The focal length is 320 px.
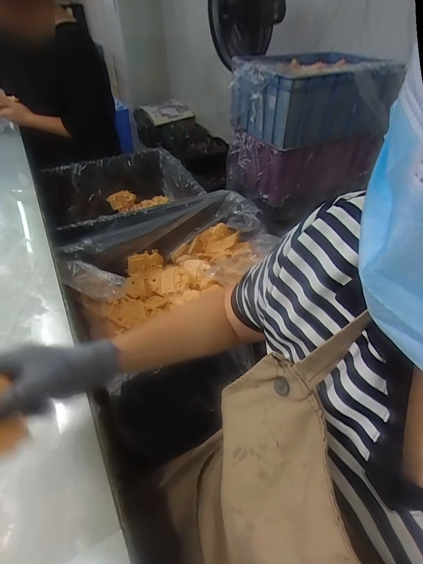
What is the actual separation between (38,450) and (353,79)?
4.606ft

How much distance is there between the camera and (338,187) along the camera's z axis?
4.713ft

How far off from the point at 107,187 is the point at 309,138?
77.6 centimetres

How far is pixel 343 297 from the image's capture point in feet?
0.751

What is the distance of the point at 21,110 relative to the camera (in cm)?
98.3

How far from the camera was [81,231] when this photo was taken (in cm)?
79.9

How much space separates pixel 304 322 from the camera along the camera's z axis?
254mm

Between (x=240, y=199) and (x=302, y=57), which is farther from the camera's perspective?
(x=302, y=57)

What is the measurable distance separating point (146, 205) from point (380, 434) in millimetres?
1175

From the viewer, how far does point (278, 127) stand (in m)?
1.191

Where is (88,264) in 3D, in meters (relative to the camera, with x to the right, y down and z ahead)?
(-0.278, -0.039, 0.726)

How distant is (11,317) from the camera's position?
517mm

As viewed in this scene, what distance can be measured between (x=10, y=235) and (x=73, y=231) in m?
0.146

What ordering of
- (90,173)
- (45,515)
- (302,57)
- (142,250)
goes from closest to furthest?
1. (45,515)
2. (142,250)
3. (90,173)
4. (302,57)

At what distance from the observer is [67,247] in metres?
0.740

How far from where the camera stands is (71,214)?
3.786ft

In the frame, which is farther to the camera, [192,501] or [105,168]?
[105,168]

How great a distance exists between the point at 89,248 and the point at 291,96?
2.947 ft

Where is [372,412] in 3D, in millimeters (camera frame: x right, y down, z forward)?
(104, 84, 208)

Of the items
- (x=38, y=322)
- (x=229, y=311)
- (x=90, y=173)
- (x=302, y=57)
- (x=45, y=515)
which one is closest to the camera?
(x=45, y=515)

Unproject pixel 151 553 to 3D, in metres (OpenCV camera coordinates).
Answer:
(-0.075, 0.340, 0.403)

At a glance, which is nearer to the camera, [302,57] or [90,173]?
[90,173]

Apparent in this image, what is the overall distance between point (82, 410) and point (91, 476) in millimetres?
71
